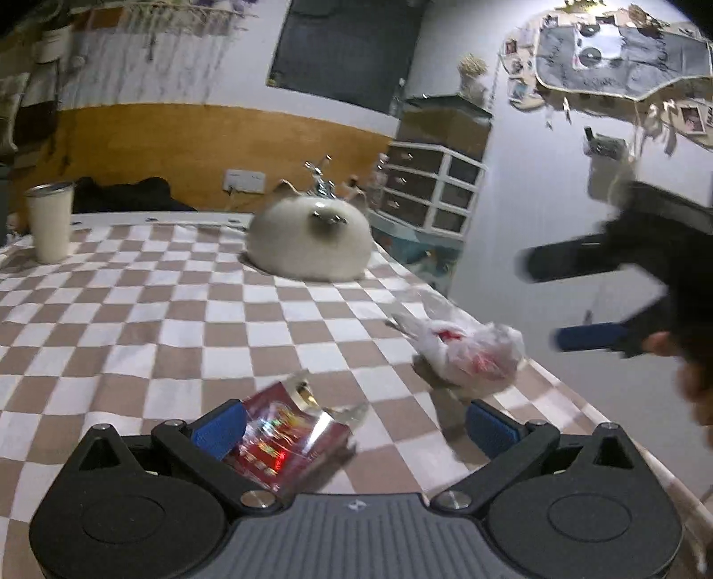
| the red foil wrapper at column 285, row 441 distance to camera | 16.4 cm. |
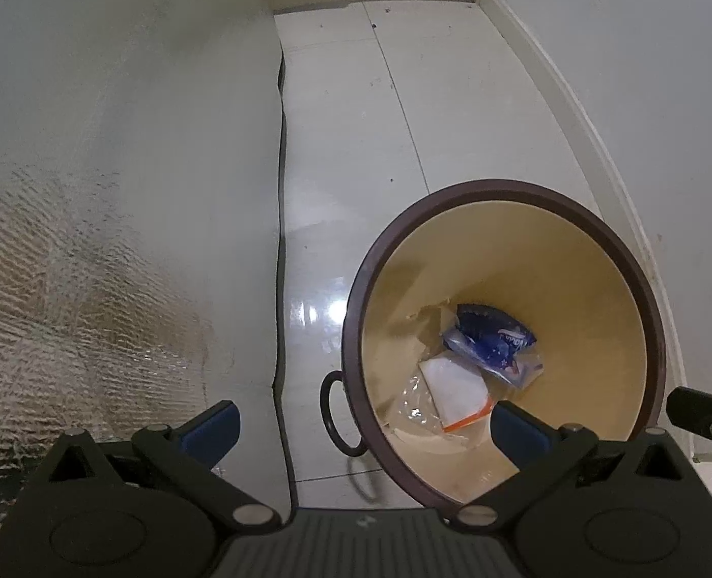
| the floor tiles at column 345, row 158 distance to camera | 58.9 cm. |
